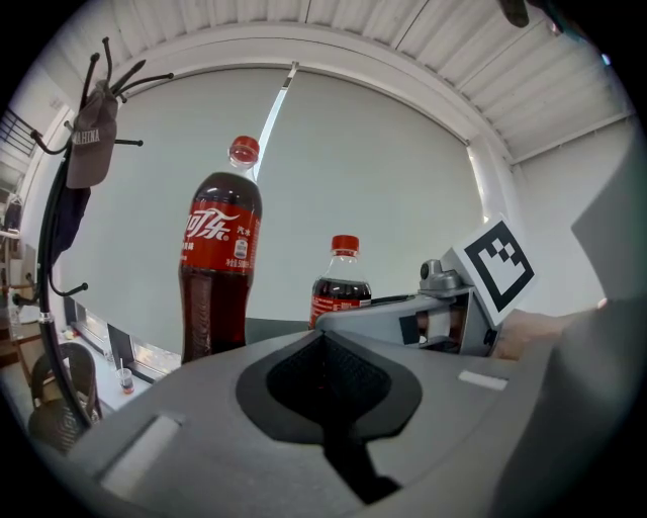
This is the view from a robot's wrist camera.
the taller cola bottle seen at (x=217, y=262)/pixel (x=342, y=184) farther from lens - Pixel (x=342, y=184).
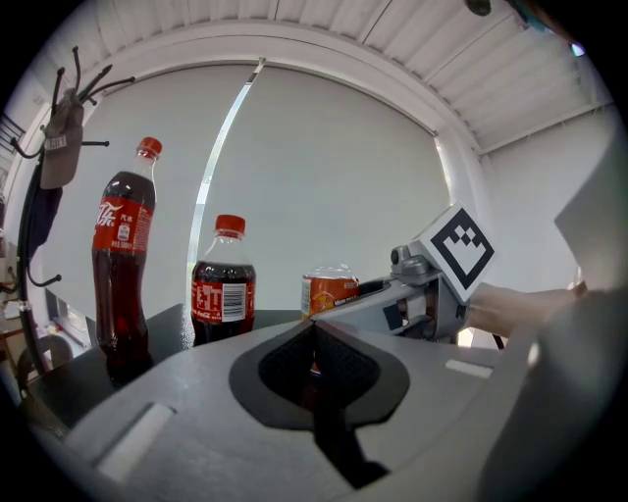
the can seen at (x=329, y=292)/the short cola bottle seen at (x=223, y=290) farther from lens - The can.
